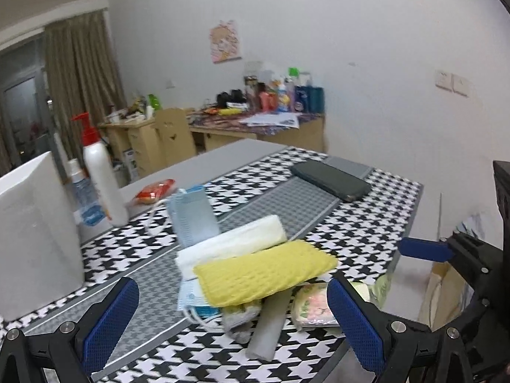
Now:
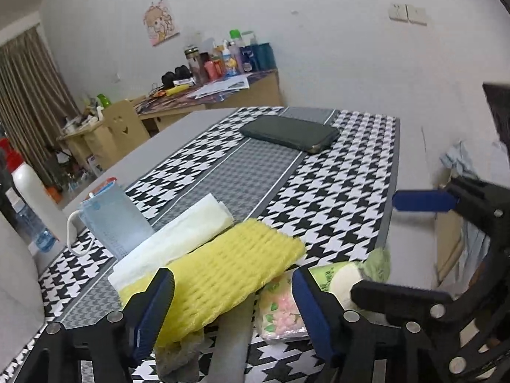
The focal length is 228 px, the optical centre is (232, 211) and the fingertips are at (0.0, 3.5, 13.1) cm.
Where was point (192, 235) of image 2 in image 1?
[256, 241]
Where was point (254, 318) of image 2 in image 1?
[290, 309]
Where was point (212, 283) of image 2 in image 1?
[268, 275]
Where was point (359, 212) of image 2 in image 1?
[375, 253]
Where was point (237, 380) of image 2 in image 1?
[269, 354]
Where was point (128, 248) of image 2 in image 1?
[196, 240]
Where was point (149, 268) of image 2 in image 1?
[217, 258]
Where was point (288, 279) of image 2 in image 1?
[320, 287]
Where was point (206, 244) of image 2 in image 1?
[265, 250]
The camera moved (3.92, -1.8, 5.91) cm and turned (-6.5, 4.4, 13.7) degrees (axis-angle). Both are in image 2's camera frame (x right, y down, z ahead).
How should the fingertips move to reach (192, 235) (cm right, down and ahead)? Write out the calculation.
In image 1: (256, 241)
Lens distortion: small
Corrected for the turn = (256, 241) rotated by (6.5, -4.4, -13.7) degrees = (242, 211)
Shift in x = 242 - 192 = 50 px
Pixels from centre = 242 - 232 = 10 px
Depth = (focal length * move right - pixels from centre * move ahead) / shift = (228 * 3.92 - 10 * 5.91) / 50 = (893.76 - 59.1) / 50 = 834.66 / 50 = 16.7 cm
Right of the camera = (x - centre x) * depth / focal length = (192 - 232) * 16.7 / 228 = -2.9 cm
Down from the camera = (y - centre y) * depth / focal length = (235 - 211) * 16.7 / 228 = 1.8 cm
From the fingertips = (right, down, depth) - fingertips = (-2.9, 1.8, 16.7) - (0.0, 3.5, 13.1) = (-2.9, -1.7, 3.6) cm
Between the fingers? no
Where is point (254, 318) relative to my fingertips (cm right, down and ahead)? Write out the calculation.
In image 1: (290, 309)
Lens distortion: large, but it mostly cancels out here
Corrected for the turn = (290, 309) rotated by (6.5, -4.4, -13.7) degrees = (287, 265)
Shift in y = 265 - 318 = -53 px
Pixels from centre = 265 - 211 = 54 px
Depth = (focal length * move down - pixels from centre * move ahead) / shift = (228 * (-1.8) - 54 * 5.91) / (-53) = (-410.4 - 319.14) / (-53) = -729.54 / (-53) = 13.8 cm
Right of the camera ~ 1.5 cm
Down from the camera ~ 7.0 cm
From the fingertips = (right, down, depth) - fingertips = (1.5, 7.0, 13.8) - (0.0, 3.5, 13.1) = (1.5, 3.5, 0.7) cm
Between the fingers? no
